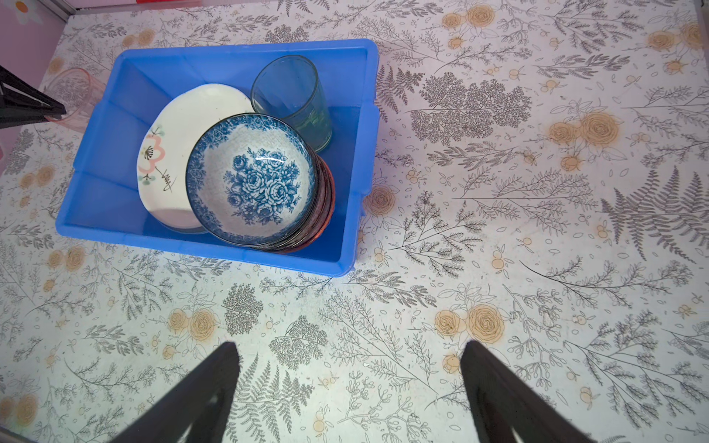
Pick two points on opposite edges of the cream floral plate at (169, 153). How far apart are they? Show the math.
True size ≈ 19.7 cm
Edges: (157, 219), (215, 84)
Apparent size = √((215 − 157)² + (219 − 84)²) = 147 px
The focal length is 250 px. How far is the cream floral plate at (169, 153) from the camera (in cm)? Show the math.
Depth = focal length × true size ÷ apparent size = 250 × 19.7 ÷ 147 = 33.5 cm
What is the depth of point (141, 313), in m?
0.36
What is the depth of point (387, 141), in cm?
35.2
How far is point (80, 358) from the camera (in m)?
0.36
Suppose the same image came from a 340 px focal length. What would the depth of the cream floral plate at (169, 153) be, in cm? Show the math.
Depth = focal length × true size ÷ apparent size = 340 × 19.7 ÷ 147 = 45.6 cm
